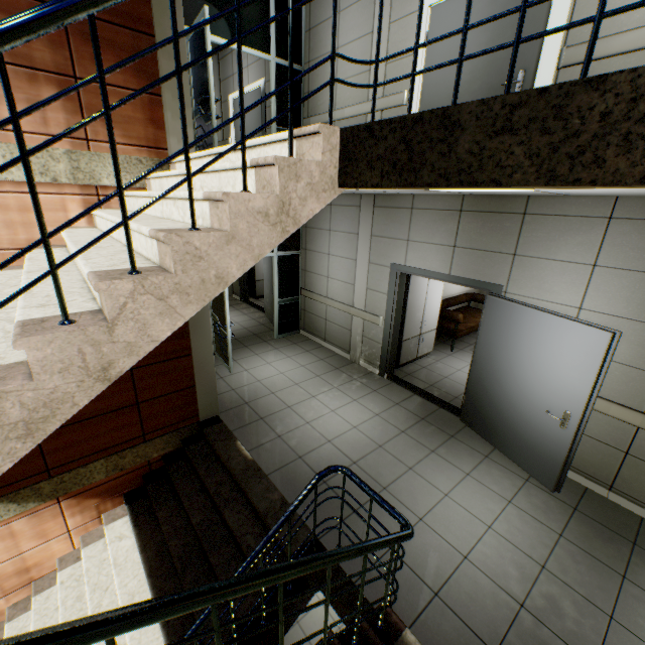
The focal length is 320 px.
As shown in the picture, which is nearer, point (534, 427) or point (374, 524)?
point (374, 524)

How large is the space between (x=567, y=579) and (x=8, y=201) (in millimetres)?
6109

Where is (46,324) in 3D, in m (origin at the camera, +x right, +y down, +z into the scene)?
(-1.10, 0.01, 1.29)

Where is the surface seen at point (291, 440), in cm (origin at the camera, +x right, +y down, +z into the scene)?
(-43, 165, 449)

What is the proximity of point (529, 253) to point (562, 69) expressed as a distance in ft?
6.20

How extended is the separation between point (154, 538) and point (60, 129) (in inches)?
176

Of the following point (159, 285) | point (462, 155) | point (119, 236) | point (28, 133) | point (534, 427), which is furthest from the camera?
point (534, 427)

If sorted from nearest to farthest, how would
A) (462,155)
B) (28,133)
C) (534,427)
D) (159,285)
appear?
(462,155), (159,285), (28,133), (534,427)

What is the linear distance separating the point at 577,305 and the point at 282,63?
6311 mm

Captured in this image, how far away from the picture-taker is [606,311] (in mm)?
3479

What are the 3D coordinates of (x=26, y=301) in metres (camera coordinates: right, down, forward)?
(-1.41, -0.10, 1.54)

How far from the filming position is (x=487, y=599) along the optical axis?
2758mm

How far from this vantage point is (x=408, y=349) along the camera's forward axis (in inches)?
258

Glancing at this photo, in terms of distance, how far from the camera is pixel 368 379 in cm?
614

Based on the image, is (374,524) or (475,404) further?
(475,404)

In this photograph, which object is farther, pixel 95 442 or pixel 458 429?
pixel 458 429

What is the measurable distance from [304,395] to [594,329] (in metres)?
3.99

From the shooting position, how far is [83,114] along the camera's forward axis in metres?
3.05

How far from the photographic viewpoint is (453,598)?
108 inches

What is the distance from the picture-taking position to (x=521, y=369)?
3977 mm

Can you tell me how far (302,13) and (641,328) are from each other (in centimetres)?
732

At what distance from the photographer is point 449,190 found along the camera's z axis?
3492 millimetres

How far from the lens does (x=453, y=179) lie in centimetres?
133
